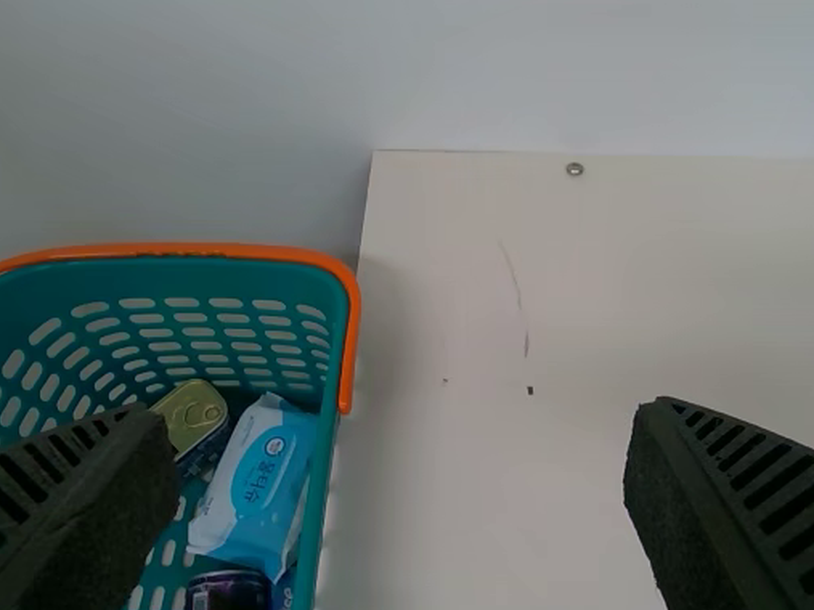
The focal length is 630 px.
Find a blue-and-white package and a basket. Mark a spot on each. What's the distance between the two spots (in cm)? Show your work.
Blue-and-white package: pixel (246, 525), depth ≈ 47.8 cm
Basket: pixel (61, 334), depth ≈ 46.8 cm
Difference across the image ≈ 20.0 cm
Depth difference = 47.8 - 46.8 = 1.0 cm
Distance = √(difference across the image² + depth difference²) = √(20.0² + 1.0²) = 20.0 cm
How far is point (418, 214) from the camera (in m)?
0.503
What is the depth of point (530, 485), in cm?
39.4
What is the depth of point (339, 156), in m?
0.542
